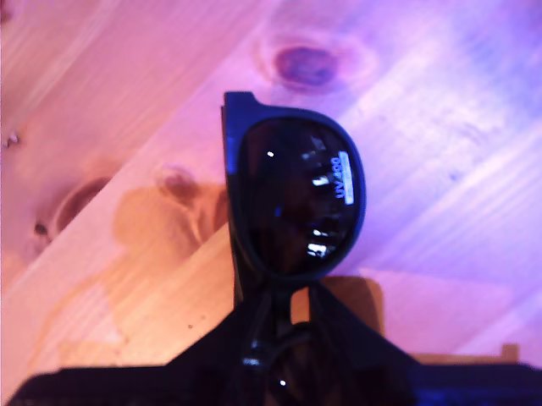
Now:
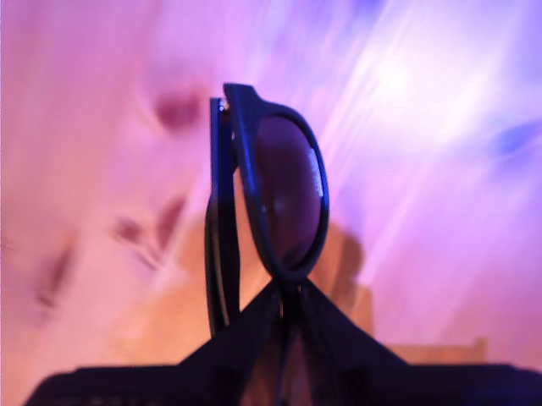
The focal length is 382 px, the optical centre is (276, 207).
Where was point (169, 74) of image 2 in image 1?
[312, 11]
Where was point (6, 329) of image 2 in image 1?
out of view
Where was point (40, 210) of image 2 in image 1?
[80, 121]
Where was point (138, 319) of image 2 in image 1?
[154, 295]
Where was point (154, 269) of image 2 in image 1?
[197, 244]
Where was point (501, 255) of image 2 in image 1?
out of view
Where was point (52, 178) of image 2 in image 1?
[109, 88]
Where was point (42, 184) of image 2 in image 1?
[94, 91]
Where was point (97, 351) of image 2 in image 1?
[89, 314]
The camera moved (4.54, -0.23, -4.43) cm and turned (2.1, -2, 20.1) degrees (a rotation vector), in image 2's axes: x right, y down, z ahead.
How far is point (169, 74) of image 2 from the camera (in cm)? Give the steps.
Match in image 1: (312, 11)
Lens distortion: small
Corrected for the turn = (312, 11) rotated by (-2.1, 2, -20.1) degrees = (258, 25)
Disparity in x = 258 - 169 = 89 px
Pixels from centre = 258 - 276 = -18 px
Depth = (focal length * move right - pixels from centre * move ahead) / disparity = (382 * 4.54 - (-18) * (-4.43)) / 89 = (1734.28 - 79.74) / 89 = 1654.54 / 89 = 18.6 cm
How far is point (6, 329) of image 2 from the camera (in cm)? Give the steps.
Match in image 1: out of view, so can't triangulate
Estimated depth ~ 22.7 cm
